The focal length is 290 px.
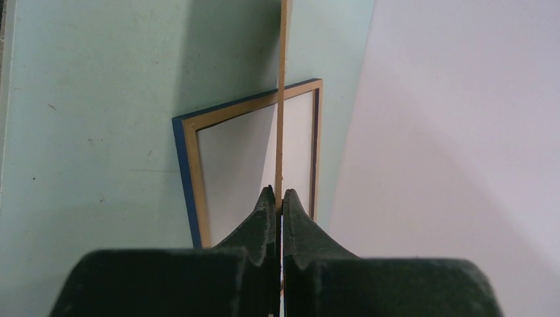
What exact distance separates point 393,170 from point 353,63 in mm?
291

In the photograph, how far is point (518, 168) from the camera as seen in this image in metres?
0.60

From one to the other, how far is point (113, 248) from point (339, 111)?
1.824 feet

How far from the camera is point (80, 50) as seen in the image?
0.22 metres

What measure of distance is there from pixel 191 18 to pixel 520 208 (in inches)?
28.48

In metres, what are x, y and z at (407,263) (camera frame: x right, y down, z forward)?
(0.014, 0.012, 0.033)

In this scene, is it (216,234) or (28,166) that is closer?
(28,166)

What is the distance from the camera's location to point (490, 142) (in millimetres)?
628

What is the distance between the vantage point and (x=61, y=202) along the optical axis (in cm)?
23.6

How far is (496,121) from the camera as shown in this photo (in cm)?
62.3

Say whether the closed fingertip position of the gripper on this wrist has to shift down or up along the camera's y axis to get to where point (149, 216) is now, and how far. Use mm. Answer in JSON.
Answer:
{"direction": "down", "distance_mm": 46}

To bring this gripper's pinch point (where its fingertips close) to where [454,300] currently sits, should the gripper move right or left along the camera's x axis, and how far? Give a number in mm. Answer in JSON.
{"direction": "right", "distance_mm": 20}

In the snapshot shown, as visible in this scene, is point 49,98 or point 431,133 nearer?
point 49,98

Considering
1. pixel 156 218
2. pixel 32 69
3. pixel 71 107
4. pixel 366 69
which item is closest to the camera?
pixel 32 69

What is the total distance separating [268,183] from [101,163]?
28.3 cm

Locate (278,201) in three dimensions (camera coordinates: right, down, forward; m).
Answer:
(-0.002, 0.018, 0.118)

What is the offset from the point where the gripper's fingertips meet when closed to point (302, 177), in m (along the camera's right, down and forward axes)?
(0.045, 0.023, 0.455)

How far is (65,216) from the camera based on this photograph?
241 mm

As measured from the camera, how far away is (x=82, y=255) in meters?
0.26

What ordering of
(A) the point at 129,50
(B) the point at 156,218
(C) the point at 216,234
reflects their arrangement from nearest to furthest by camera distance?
(A) the point at 129,50, (B) the point at 156,218, (C) the point at 216,234

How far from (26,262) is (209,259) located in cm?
28.4

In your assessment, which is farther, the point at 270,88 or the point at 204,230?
the point at 270,88

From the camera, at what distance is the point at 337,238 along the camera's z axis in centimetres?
81.5

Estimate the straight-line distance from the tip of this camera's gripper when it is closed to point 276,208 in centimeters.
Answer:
3.9

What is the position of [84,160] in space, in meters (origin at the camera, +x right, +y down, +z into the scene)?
(-0.171, 0.001, 0.244)

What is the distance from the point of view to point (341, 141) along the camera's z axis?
30.09 inches

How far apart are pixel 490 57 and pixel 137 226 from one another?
760 mm
